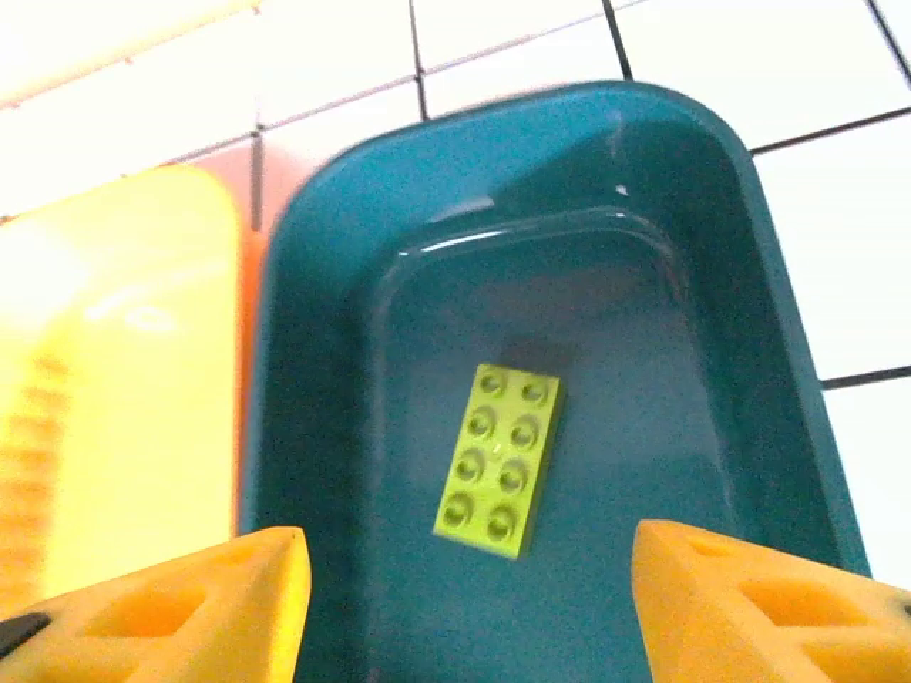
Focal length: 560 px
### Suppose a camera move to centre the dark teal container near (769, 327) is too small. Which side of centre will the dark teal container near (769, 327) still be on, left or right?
right

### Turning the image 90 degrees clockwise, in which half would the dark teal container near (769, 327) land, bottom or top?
bottom

